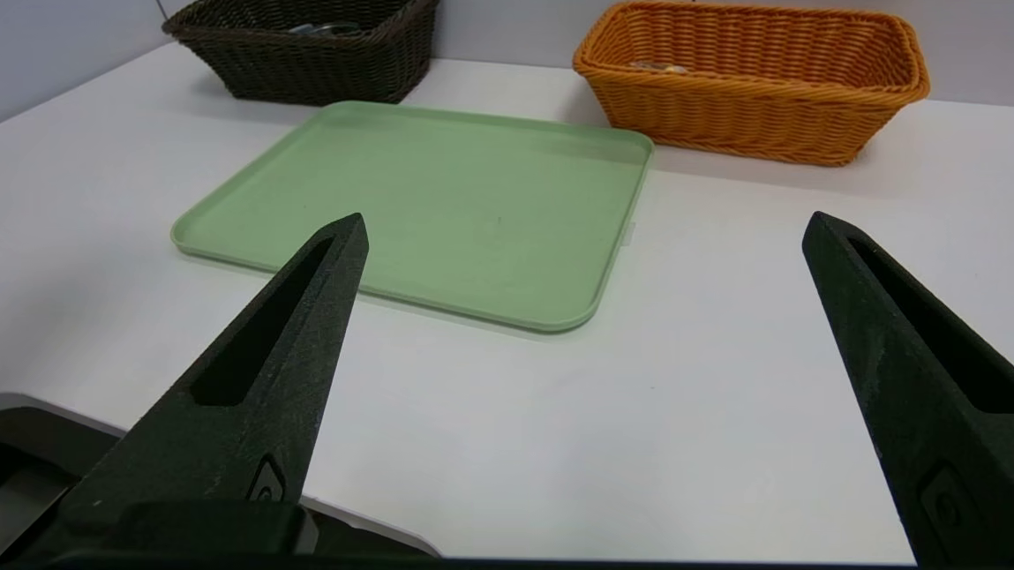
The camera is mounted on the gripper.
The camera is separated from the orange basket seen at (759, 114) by 19.4 inches.
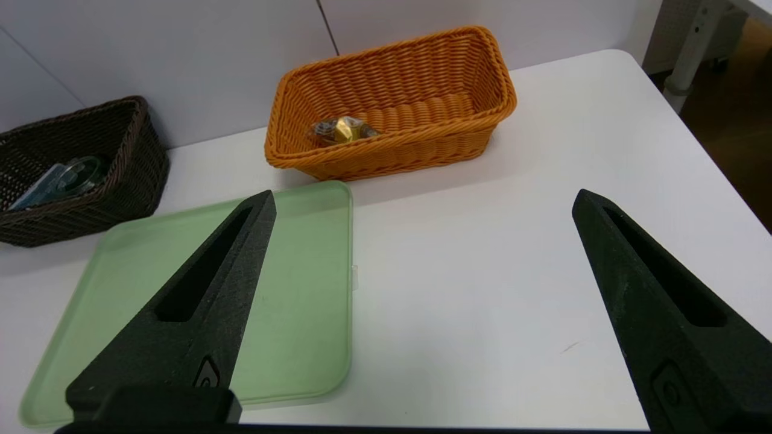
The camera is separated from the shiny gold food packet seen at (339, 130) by 20.5 inches.
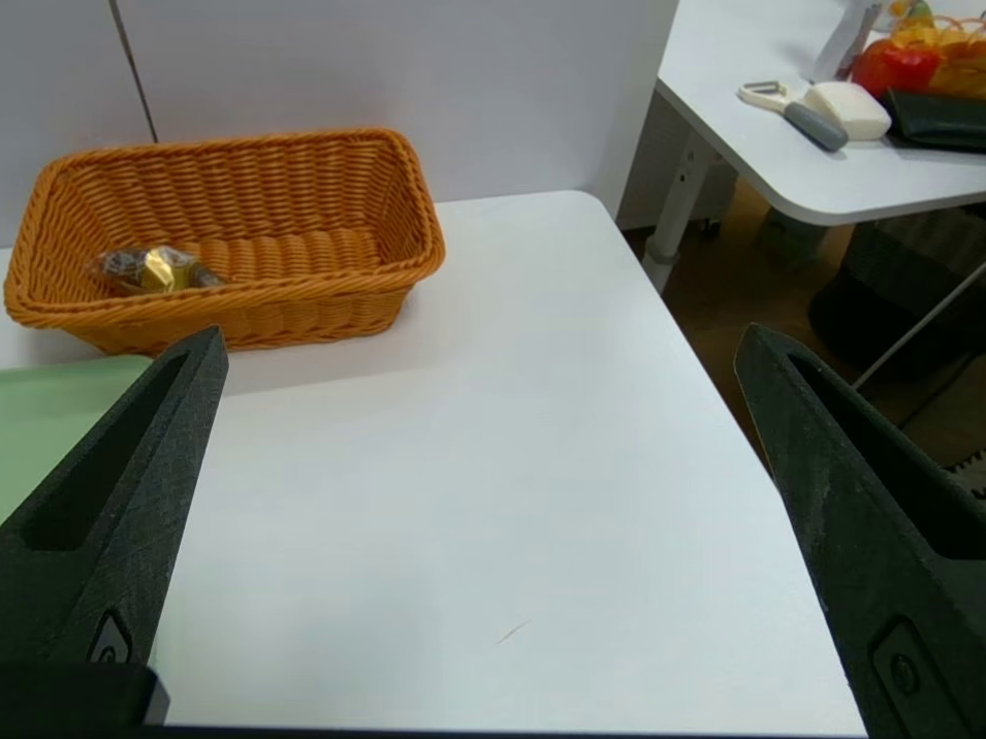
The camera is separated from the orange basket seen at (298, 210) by 23.1 inches.
